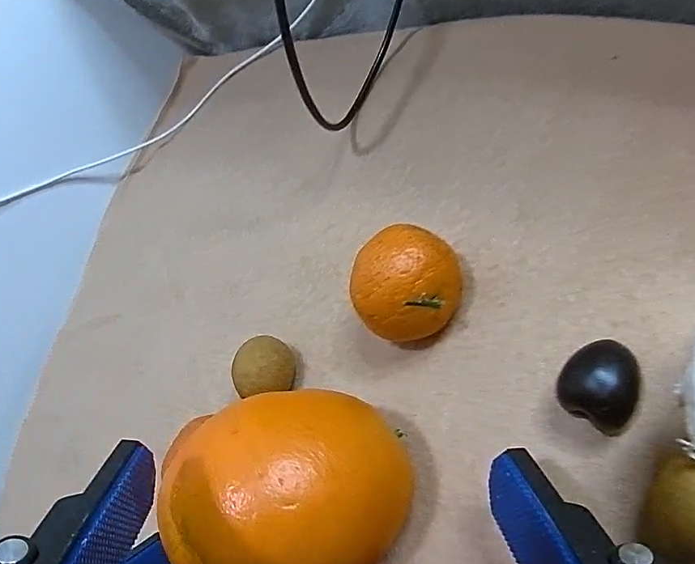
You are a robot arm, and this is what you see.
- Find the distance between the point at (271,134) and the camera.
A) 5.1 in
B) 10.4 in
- B) 10.4 in
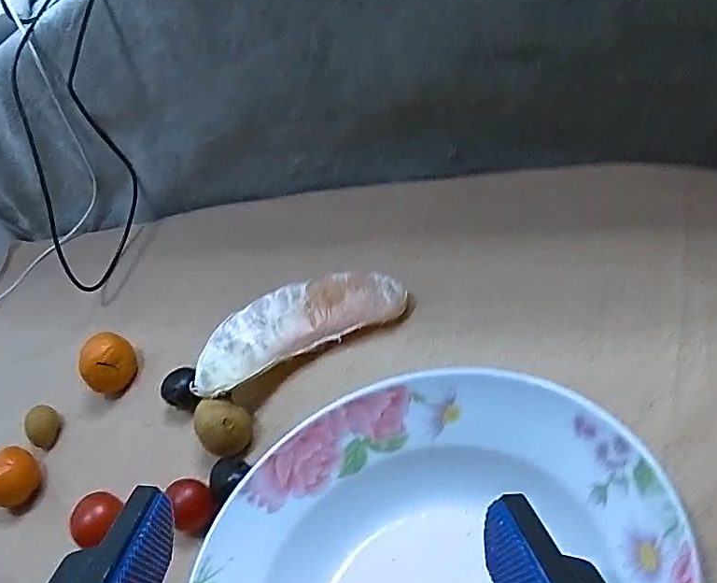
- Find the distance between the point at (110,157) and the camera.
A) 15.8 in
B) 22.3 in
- A) 15.8 in
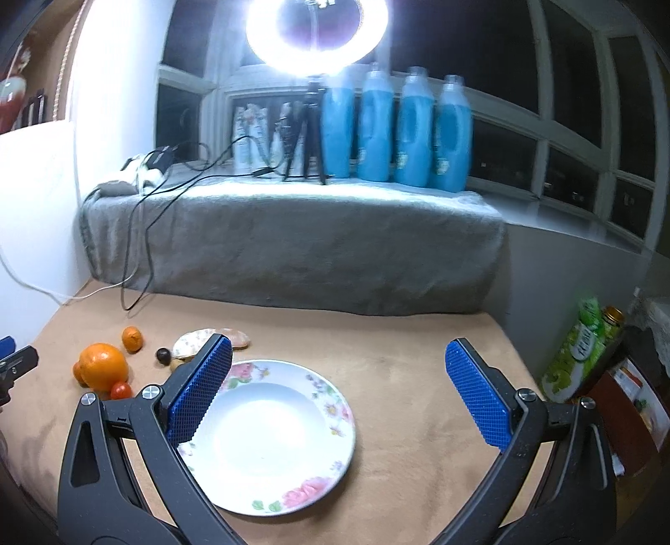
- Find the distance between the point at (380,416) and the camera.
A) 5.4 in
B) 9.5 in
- B) 9.5 in
